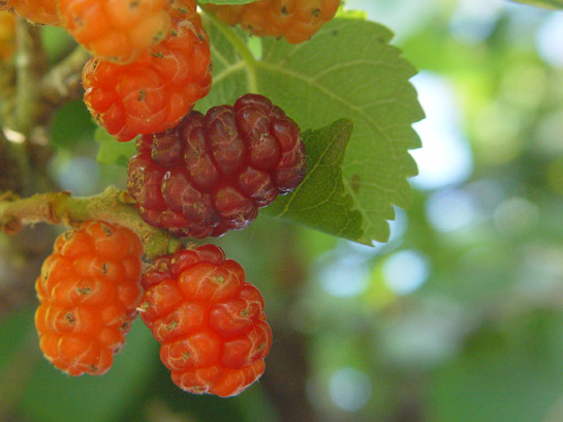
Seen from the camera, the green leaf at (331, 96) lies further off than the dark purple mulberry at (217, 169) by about 2.6 cm.
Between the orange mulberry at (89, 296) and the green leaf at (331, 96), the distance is 4.9 cm.
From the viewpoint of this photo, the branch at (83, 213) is 13.6 cm away.
